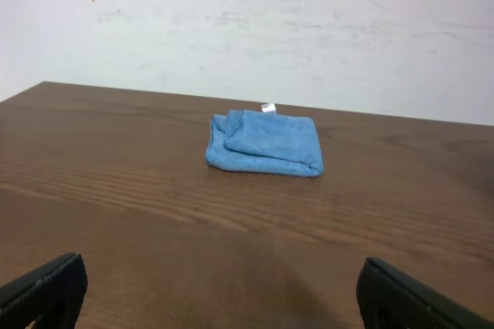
Tell me whether the jaws would still fall short of the blue cloth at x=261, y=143 once pushed 20 inches along their axis.
No.
The blue cloth, left of the hand or right of it?
From what I can see, right.
